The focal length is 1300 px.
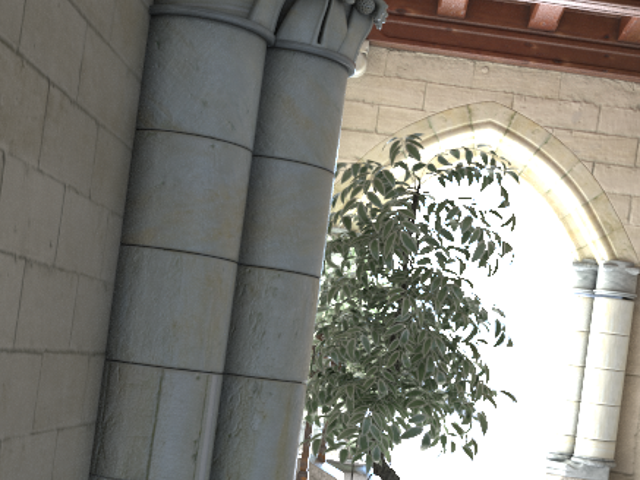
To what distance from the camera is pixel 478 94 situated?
8.50 meters

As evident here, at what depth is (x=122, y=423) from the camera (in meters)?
2.58

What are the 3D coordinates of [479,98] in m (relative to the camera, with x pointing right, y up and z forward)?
(1.04, 0.92, 8.50)

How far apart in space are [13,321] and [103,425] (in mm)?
667

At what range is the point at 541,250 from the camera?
33.6ft

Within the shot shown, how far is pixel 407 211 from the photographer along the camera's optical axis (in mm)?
3865

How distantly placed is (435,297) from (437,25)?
15.9 ft

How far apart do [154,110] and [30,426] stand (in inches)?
30.3

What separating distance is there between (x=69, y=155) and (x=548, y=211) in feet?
21.9

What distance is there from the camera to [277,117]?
2.78m

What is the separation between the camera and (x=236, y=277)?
2.76 m

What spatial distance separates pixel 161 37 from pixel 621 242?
242 inches

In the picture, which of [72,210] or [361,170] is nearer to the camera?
[72,210]

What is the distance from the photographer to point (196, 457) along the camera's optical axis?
2.62 m

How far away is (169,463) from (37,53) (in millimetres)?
949

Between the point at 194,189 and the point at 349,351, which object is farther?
the point at 349,351

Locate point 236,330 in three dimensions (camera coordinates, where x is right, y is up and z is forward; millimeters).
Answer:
(-174, -190, 2748)

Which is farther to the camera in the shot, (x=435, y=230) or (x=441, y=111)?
(x=441, y=111)

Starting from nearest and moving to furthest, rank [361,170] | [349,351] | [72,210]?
[72,210], [349,351], [361,170]

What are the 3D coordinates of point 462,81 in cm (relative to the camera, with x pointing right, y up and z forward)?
(93, 103, 852)

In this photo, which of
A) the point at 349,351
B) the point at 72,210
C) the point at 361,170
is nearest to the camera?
the point at 72,210

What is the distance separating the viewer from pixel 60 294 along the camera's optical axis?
2235 mm

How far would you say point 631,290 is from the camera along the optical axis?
27.3ft
